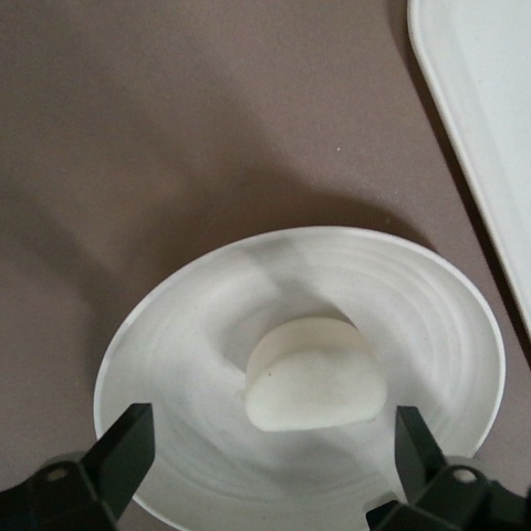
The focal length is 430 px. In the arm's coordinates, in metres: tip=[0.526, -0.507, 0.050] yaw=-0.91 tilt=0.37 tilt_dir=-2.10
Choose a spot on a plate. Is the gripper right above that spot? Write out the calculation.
Plate: pixel (222, 475)
Going straight down, the gripper lands at: (270, 401)
Gap right in the image ≈ -0.028 m
Gap up in the image ≈ -0.081 m
Image right, in the arm's axes = (cos(yaw), sin(yaw)) = (cos(-0.91), sin(-0.91)) = (0.614, -0.790)
Image up, in the arm's axes = (-sin(yaw), cos(yaw)) = (0.790, 0.614)
Move = gap right × image right + gap up × image up = -0.028 × (0.614, -0.790) + (-0.081) × (0.790, 0.614) = (-0.081, -0.028) m
Goal = tip + move = (0.526, -0.507) + (-0.081, -0.028) = (0.445, -0.535) m
Distance to move = √((-0.081)² + (-0.028)²) = 0.086 m
Lined up (within 0.02 m)? 0.086 ≥ 0.02, so no
